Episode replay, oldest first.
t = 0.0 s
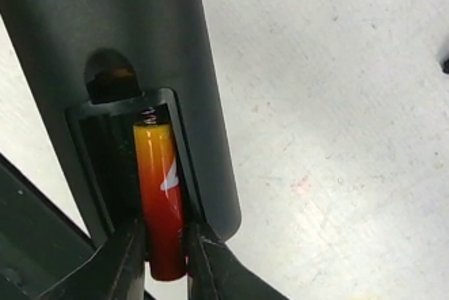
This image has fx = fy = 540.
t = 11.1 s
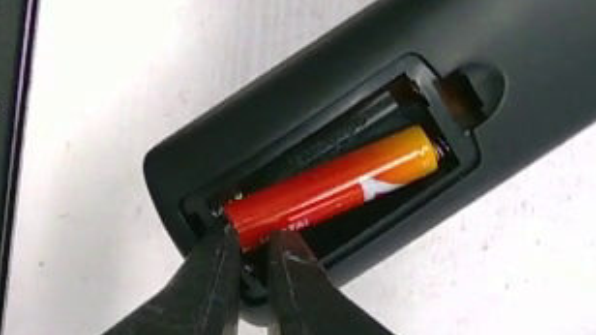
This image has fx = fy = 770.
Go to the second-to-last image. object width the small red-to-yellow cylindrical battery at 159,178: 11 mm
